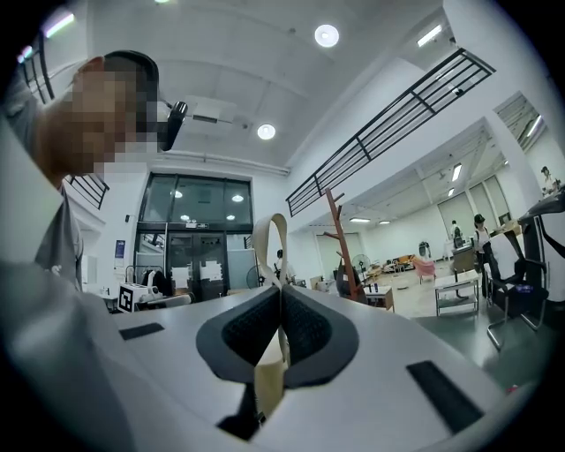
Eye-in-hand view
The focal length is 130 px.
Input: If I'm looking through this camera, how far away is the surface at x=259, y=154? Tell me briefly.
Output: Around 4.60 metres.
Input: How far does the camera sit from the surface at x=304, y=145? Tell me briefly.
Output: Roughly 4.00 metres from the viewpoint.
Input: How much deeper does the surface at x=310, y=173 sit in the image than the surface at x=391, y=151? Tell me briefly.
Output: Just about 2.20 metres.
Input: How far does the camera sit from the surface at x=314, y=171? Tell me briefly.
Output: Close to 3.77 metres.
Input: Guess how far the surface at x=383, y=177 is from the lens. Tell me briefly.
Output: Maybe 1.94 metres.
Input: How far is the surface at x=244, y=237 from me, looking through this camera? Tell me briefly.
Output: 4.13 metres.
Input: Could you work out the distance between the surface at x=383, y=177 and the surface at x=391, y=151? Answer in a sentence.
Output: It comes to 0.49 metres.
